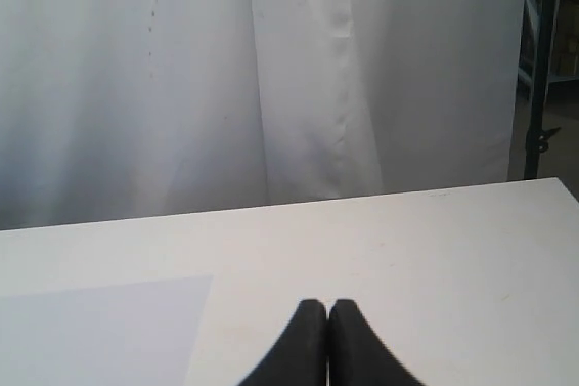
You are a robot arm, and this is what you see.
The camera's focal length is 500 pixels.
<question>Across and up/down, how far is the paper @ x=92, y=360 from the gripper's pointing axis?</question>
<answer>It's 20.4 centimeters left and 20.1 centimeters down in the gripper's frame.</answer>
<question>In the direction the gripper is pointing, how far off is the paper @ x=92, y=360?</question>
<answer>Around 28.9 centimeters to go.</answer>
